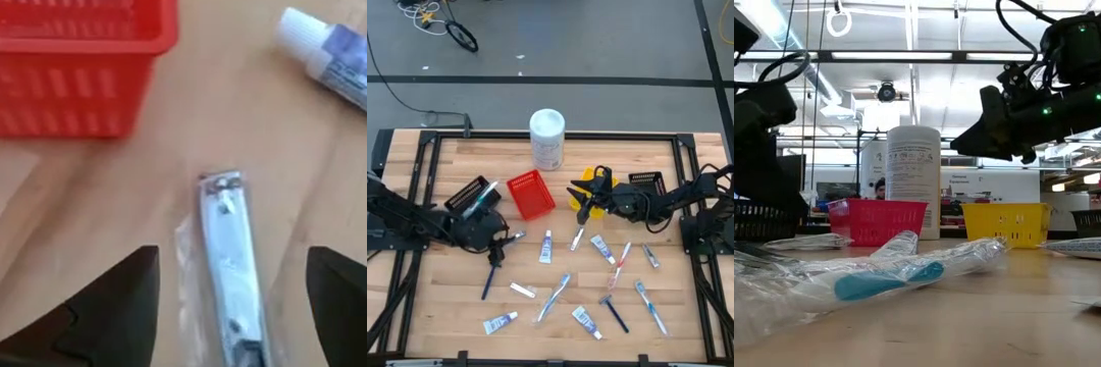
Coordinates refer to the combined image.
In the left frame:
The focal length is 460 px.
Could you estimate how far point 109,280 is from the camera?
0.283 ft

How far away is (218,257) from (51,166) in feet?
0.223

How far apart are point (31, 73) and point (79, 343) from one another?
0.282 feet

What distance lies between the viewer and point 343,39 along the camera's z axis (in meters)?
0.180

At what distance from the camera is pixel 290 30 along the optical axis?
0.182 m

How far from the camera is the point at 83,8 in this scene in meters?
0.199

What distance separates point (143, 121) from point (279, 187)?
5.7 centimetres

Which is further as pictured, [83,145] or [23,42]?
[83,145]

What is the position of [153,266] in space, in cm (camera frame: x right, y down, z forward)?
(-0.6, 1.8, 9.6)

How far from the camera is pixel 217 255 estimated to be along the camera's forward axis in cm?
14.5

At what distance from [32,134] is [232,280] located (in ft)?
0.279

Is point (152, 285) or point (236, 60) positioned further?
point (236, 60)

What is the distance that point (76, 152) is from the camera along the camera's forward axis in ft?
0.548

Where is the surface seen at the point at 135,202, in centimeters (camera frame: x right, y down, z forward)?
(-1.6, 0.7, 15.9)

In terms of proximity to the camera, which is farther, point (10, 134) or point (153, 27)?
point (10, 134)

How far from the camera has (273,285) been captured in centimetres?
14.7

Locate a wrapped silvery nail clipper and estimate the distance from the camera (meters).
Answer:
[225, 291], 0.139 meters

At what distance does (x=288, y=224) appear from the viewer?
0.159 meters
